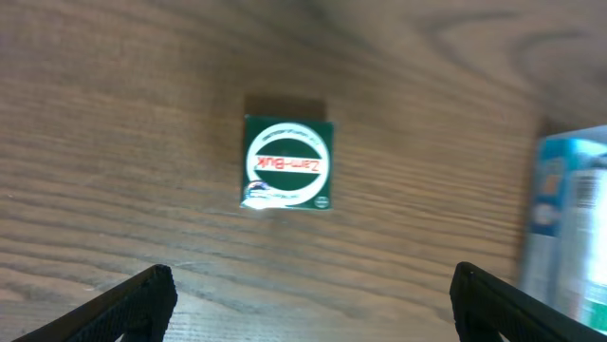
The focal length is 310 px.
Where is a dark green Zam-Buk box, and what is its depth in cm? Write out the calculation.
Position in the image: (287, 172)
Endpoints: (286, 208), (290, 120)
Size in the image = √((290 − 286)² + (208 − 120)²) = 88 px
Real size ≈ 5.9 cm
Distance = focal length × real size ÷ size in the image = 310 × 5.9 ÷ 88 = 20.8 cm
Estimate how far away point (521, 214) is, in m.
0.280
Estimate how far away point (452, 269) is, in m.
0.264
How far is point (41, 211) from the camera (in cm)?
20.2
